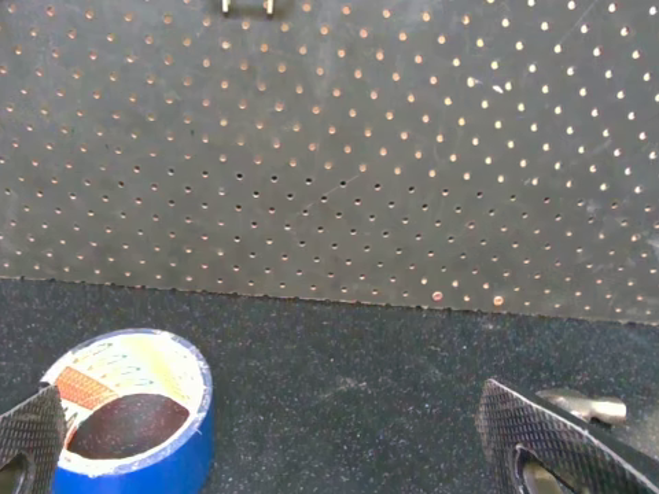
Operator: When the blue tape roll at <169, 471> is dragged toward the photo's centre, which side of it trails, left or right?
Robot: left
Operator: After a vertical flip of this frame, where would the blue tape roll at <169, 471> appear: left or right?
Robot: left
